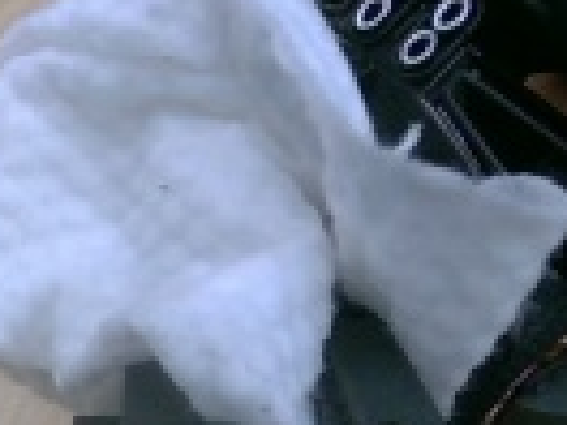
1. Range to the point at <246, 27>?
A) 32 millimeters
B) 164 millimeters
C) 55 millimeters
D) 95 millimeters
D
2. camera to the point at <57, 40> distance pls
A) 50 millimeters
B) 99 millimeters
B
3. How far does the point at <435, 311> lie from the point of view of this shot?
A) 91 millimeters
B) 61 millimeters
A
